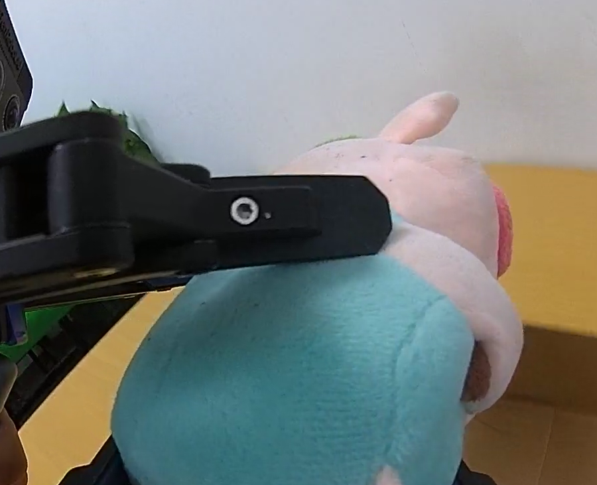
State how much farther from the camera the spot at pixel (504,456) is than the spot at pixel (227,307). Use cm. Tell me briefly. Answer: It's 13.8 centimetres deeper.
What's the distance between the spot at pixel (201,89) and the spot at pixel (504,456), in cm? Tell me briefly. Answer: 97.2 centimetres
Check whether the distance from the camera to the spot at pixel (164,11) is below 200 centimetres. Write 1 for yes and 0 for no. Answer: 1
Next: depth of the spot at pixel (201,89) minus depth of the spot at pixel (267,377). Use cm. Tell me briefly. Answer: Estimated 87.5 centimetres.
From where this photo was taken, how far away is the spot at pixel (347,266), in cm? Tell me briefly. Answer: I'd say 8.3 centimetres.
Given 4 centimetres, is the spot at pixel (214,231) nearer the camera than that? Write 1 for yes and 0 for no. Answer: 0
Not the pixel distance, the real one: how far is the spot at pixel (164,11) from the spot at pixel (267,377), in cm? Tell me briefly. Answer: It comes to 103.5 centimetres.
